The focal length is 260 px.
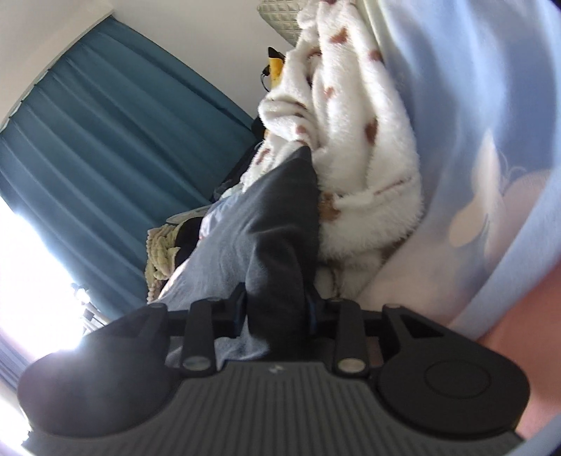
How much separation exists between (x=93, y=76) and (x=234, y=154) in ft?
4.17

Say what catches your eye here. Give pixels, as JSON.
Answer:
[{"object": "pale blue cover", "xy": [473, 140]}]

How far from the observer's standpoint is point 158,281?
1.31 m

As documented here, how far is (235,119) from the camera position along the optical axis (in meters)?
1.75

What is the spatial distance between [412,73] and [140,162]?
5.609 feet

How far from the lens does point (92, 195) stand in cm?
139.3

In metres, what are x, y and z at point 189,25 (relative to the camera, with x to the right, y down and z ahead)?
(-0.503, -1.197, 1.165)

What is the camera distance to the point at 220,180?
1.71 m

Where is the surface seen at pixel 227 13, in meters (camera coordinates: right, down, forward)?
(-0.228, -1.052, 0.964)

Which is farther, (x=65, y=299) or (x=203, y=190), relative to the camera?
(x=203, y=190)

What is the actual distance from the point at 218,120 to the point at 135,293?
4.262 feet

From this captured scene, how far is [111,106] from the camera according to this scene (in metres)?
1.41

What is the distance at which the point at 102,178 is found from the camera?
4.644 ft

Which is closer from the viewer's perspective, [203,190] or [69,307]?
[69,307]

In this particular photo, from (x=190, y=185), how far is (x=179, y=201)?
0.402 feet

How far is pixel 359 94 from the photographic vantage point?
0.502 ft

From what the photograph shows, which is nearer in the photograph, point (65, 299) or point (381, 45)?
point (381, 45)

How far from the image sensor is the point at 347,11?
6.23 inches
